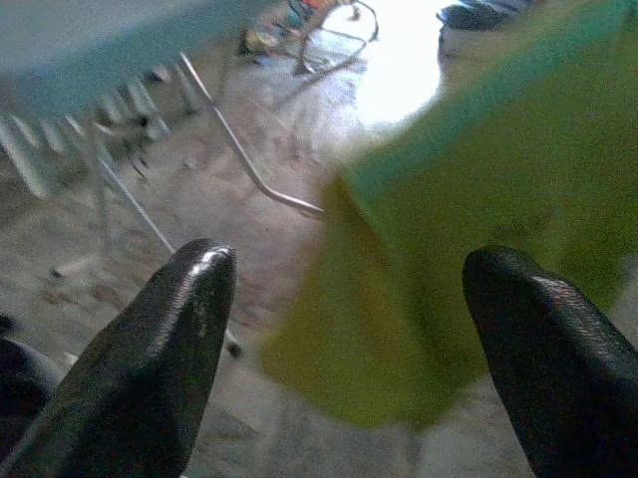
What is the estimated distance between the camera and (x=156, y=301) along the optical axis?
0.225 ft

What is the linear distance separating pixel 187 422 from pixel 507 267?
0.221 feet

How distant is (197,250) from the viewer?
0.09 meters

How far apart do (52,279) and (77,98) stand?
0.89 meters

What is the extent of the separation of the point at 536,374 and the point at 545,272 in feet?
0.06

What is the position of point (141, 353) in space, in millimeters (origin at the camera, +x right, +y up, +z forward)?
(-27, -17, 59)

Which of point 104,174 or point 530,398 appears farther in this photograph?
point 104,174

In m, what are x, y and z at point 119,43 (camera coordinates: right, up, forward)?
(-0.184, 0.175, 0.363)

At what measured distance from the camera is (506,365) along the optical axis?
0.08 meters

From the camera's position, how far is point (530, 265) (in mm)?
81

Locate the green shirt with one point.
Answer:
[469, 229]

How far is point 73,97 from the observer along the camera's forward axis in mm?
338

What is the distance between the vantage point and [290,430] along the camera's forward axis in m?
0.84

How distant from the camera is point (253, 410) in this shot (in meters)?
0.86

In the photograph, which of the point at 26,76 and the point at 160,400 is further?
the point at 26,76

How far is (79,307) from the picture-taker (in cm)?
98.6

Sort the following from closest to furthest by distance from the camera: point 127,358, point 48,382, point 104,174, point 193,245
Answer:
point 127,358 < point 193,245 < point 48,382 < point 104,174

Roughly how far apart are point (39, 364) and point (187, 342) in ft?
1.10
